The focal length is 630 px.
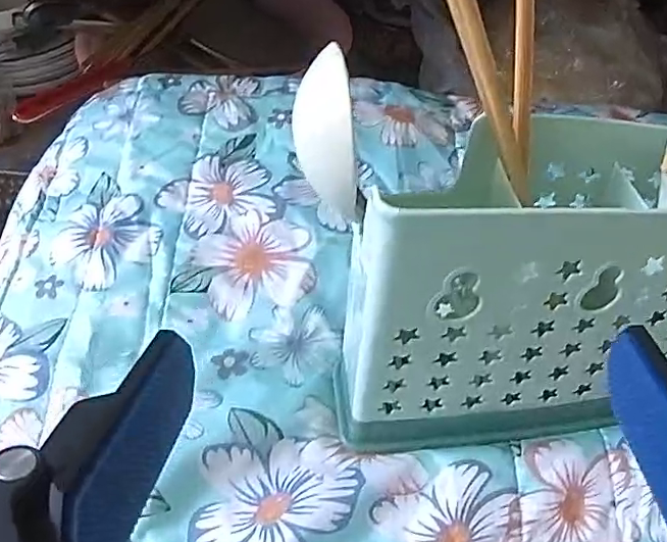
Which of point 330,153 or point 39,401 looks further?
point 39,401

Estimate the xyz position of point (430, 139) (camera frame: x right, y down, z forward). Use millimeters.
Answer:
(67, -91, 423)

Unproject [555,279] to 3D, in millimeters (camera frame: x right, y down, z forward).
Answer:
(80, 4, 219)

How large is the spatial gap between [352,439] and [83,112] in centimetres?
30.6

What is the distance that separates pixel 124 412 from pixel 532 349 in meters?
0.197

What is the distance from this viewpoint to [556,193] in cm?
27.4

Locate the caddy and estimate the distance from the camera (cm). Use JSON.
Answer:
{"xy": [563, 303], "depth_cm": 23.1}

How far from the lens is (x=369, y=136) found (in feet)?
1.357

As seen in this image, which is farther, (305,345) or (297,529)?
(305,345)

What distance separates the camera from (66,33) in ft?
1.837

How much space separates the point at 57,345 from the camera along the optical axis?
29.7 centimetres

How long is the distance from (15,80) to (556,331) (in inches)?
23.41

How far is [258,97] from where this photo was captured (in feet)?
1.413

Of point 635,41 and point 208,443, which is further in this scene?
point 635,41

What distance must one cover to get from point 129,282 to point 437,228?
0.194m

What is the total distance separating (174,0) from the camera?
1.946ft

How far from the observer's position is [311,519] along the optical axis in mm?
257

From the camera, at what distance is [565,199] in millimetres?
277
